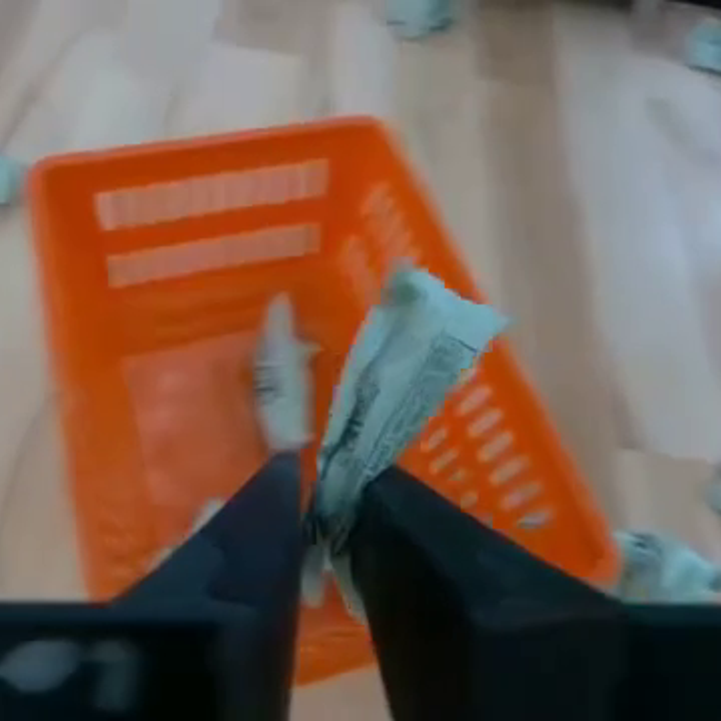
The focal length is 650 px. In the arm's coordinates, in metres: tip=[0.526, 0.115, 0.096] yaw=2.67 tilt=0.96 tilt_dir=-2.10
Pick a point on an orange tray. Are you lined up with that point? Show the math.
Orange tray: pixel (153, 239)
Where the gripper would land, going straight down: (333, 480)
Error right in the picture ≈ -0.047 m
Error up in the picture ≈ 0.113 m
Picture right, in the arm's axes = (cos(yaw), sin(yaw)) = (cos(2.67), sin(2.67)) = (-0.891, 0.454)
Picture up, in the arm's axes = (-sin(yaw), cos(yaw)) = (-0.454, -0.891)
Move = error right × picture right + error up × picture up = -0.047 × (-0.891, 0.454) + 0.113 × (-0.454, -0.891) = (-0.009, -0.122) m
New position = tip + move = (0.526, 0.115) + (-0.009, -0.122) = (0.517, -0.007) m
Distance to move = √((-0.009)² + (-0.122)²) = 0.122 m
Lined up (within 0.02 m)? 0.122 ≥ 0.02, so no
